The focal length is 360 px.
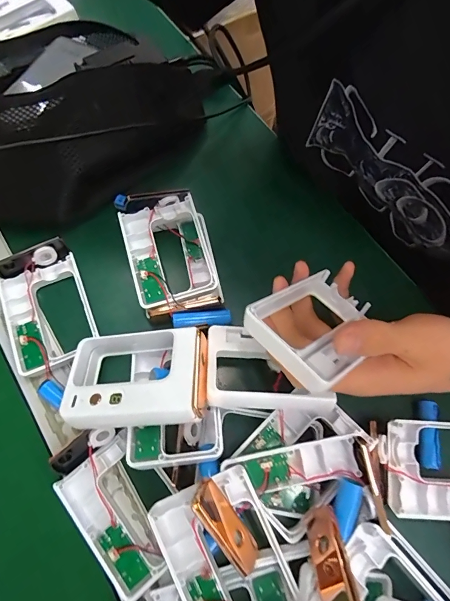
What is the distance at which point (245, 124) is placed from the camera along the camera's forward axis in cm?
40.4

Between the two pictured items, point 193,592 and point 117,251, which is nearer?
point 193,592

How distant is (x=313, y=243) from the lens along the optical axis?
367mm

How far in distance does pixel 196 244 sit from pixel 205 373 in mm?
130

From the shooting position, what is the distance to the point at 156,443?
25.9 centimetres

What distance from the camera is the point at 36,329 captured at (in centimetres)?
30.6

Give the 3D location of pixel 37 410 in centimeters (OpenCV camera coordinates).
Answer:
(-15.1, 8.9, 29.3)

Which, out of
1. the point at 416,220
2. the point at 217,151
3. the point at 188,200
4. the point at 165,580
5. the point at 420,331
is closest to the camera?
the point at 420,331

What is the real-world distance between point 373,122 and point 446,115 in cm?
4.3

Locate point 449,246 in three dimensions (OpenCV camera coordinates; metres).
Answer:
(0.175, -0.042, 0.283)

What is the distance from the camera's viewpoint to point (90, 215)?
35.5 cm

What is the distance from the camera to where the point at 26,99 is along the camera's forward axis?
324mm

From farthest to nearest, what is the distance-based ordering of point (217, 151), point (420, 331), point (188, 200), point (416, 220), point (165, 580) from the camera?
point (217, 151) → point (188, 200) → point (416, 220) → point (165, 580) → point (420, 331)

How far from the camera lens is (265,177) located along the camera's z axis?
15.55 inches

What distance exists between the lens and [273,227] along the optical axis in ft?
1.210

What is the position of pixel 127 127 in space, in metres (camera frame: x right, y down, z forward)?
(-0.089, -0.157, 0.332)

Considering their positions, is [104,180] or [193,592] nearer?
[193,592]

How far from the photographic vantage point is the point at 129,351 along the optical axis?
295mm

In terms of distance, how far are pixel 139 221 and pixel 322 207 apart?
0.178 metres

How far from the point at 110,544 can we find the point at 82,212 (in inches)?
10.88

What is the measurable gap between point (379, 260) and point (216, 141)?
21.6 cm

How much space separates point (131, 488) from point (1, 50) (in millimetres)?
472

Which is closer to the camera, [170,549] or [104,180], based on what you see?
[170,549]
